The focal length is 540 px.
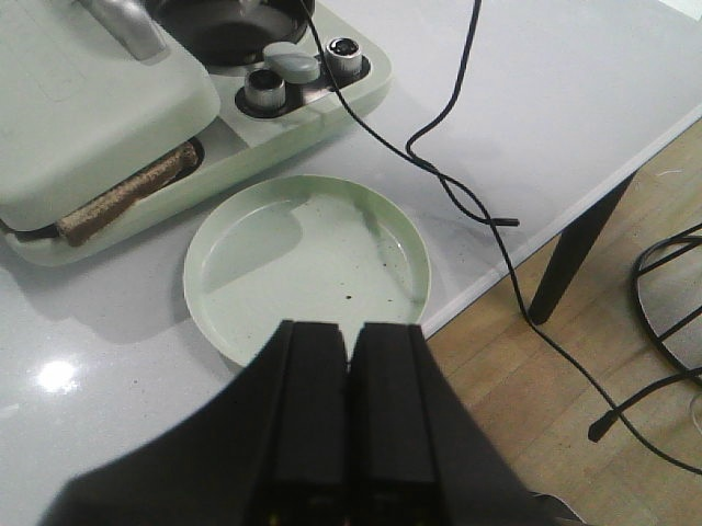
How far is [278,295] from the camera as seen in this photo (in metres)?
0.408

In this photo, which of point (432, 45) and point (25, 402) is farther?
point (432, 45)

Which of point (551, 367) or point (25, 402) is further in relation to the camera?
point (551, 367)

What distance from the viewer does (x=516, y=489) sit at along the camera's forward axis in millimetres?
70

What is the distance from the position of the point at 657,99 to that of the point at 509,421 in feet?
2.582

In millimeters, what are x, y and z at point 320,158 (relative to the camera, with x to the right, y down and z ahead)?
(-29, -76, 506)

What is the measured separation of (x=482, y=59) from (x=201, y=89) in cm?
36.4

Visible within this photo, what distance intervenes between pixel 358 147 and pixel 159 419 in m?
0.295

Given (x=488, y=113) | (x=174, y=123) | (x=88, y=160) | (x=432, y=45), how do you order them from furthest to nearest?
(x=432, y=45) > (x=488, y=113) > (x=174, y=123) > (x=88, y=160)

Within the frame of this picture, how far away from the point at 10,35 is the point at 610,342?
1.311 meters

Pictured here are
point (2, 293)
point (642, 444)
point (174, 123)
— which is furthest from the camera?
point (642, 444)

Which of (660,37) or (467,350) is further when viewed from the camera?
(467,350)

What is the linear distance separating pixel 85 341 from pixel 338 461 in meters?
0.363

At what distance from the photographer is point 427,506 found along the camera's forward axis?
2.79 inches

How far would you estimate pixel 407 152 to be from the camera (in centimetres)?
51.8

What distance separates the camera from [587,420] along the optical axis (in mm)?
1178

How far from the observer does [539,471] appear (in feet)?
3.619

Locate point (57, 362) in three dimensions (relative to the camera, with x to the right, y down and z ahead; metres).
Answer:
(-0.202, 0.085, 0.373)

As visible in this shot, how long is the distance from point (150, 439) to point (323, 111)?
0.282 meters

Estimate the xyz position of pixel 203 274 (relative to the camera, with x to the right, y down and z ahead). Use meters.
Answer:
(-0.114, 0.027, 0.412)

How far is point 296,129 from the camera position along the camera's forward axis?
0.446 m

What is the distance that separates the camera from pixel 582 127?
554 millimetres

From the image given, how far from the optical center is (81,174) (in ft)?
1.125
